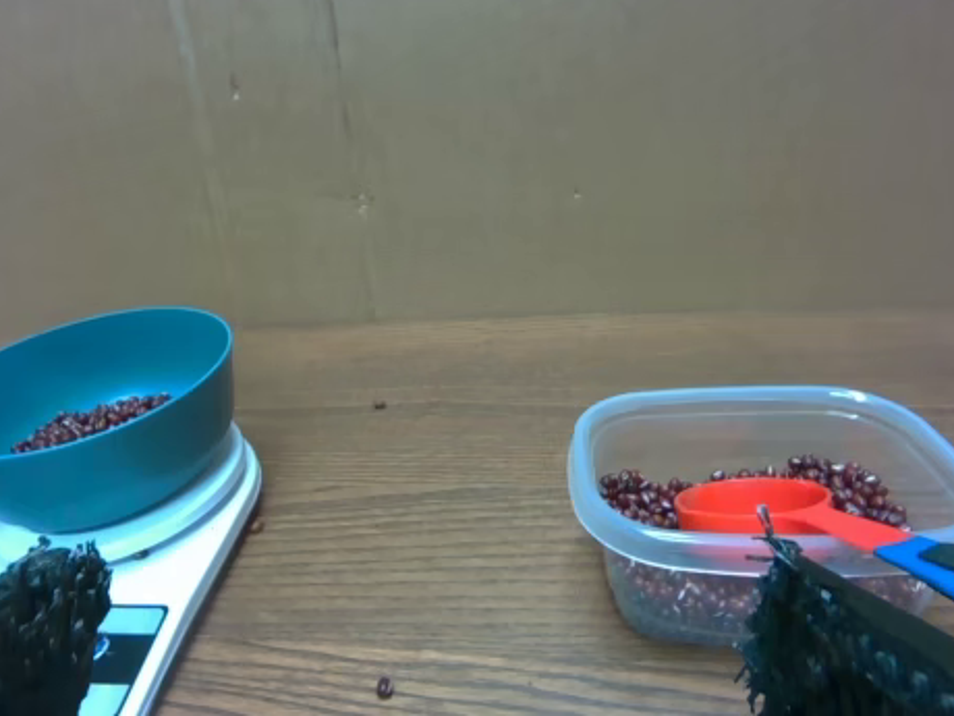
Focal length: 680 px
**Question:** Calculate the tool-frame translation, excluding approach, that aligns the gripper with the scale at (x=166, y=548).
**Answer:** left: 14.2 cm; down: 17.4 cm

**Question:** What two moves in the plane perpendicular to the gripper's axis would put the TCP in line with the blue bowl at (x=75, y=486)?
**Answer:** left: 17.1 cm; down: 12.3 cm

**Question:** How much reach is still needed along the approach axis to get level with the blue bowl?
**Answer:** approximately 18.5 cm

